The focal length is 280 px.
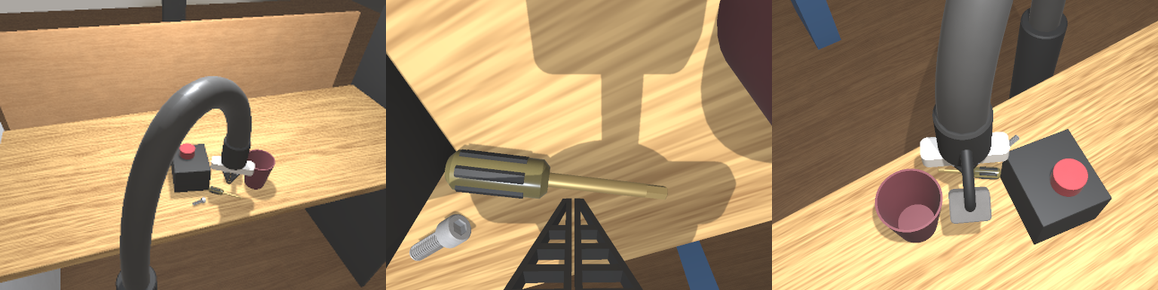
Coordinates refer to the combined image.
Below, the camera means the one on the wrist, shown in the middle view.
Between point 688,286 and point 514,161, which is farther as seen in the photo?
point 688,286

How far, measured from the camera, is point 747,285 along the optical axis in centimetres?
187.3

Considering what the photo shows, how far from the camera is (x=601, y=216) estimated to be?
0.152 metres

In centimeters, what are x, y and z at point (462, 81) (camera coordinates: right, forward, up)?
(-4.5, 10.7, 2.5)

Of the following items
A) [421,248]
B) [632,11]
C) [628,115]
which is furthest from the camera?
[421,248]

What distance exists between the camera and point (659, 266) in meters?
1.740

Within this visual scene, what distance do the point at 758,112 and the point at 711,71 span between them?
0.030 m

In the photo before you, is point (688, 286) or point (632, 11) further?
point (688, 286)

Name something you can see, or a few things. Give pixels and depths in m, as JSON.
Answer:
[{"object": "bolt", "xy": [443, 236], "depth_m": 0.140}, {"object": "screwdriver", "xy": [528, 177], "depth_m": 0.115}]

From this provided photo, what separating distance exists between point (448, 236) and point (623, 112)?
0.106 meters

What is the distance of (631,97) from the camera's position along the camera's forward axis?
11.1cm

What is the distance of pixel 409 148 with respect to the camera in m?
0.100

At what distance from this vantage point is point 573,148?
0.126m

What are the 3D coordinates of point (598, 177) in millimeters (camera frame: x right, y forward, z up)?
(10, 136, -16)

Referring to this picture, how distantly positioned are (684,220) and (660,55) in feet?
0.316

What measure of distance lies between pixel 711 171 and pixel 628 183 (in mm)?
43

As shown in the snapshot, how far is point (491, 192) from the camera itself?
11.6cm

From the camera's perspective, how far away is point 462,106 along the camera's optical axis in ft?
0.373
